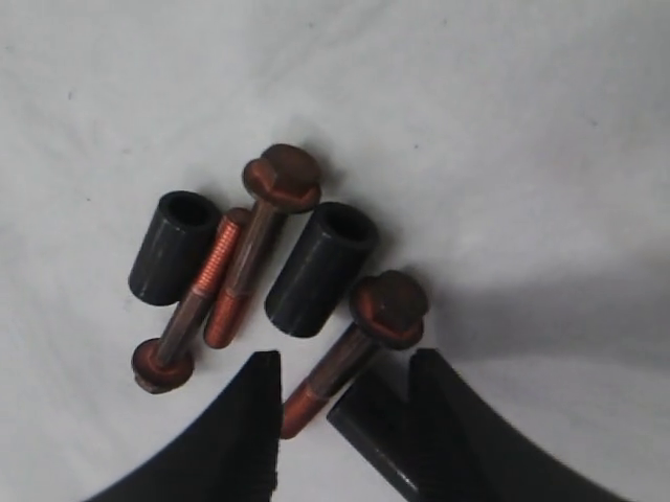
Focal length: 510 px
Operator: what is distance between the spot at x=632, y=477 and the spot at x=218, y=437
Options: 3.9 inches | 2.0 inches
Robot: 3.9 inches
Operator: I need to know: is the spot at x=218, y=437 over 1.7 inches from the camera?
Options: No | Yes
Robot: Yes
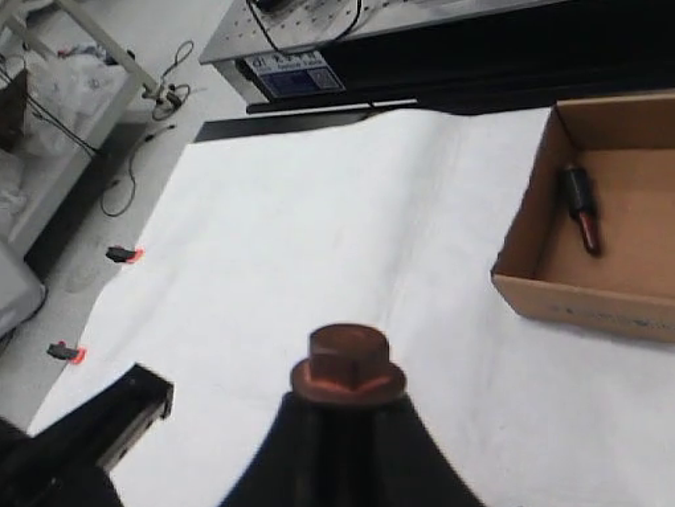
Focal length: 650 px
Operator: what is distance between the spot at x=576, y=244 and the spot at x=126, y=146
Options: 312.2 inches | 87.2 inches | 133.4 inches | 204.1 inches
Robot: 87.2 inches
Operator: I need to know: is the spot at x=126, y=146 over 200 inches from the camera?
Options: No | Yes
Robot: No
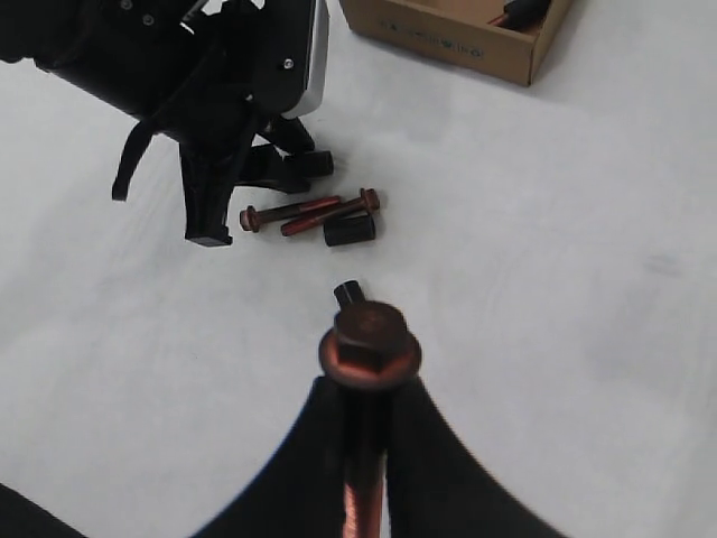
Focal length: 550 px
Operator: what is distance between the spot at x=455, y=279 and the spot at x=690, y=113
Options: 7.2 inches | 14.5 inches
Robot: 7.2 inches
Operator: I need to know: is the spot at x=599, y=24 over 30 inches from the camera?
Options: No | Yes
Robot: No
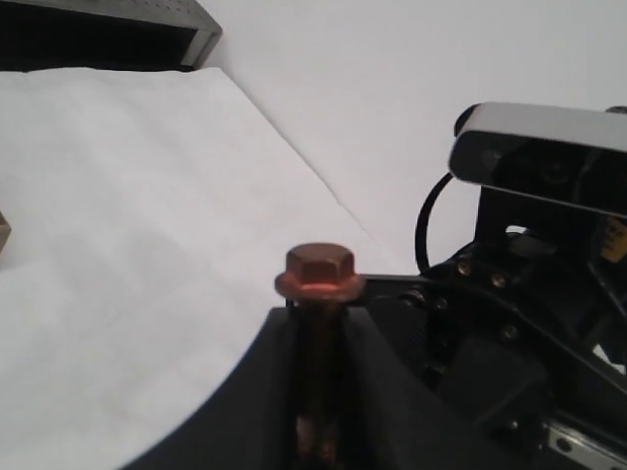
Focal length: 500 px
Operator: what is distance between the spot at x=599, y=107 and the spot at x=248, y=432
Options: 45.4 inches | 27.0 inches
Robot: 27.0 inches
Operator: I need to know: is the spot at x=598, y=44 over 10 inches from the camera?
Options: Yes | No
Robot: Yes
